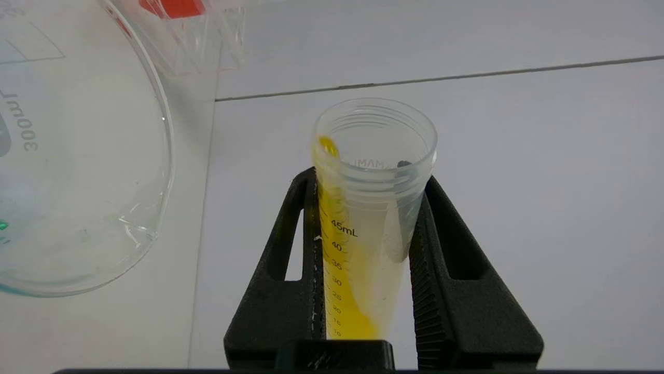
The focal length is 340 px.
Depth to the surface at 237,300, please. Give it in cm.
32.9 centimeters

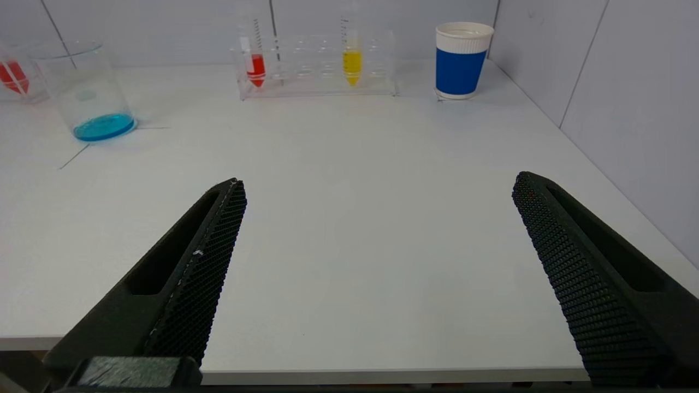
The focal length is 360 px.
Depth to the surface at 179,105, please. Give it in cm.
53.4 centimeters

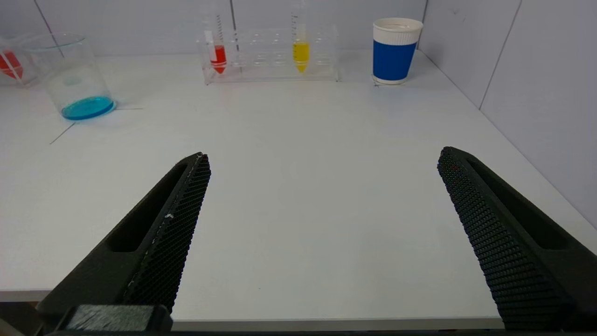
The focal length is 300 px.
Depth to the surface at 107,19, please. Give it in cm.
63.4 centimeters

